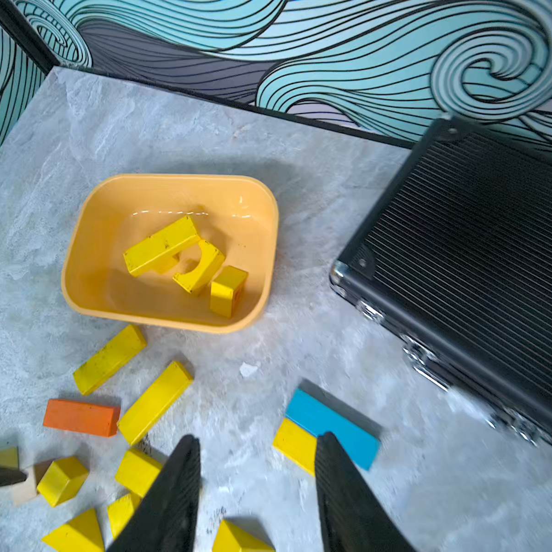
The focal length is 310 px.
To aim the arm at the short yellow brick at (139, 468), jog it 11.4cm left and 22.5cm down.
For alignment with the longer yellow brick at (160, 395), the direction of travel is left.
The short yellow brick at (139, 468) lies ahead of the gripper tips, along the gripper axis, by 14.0cm.
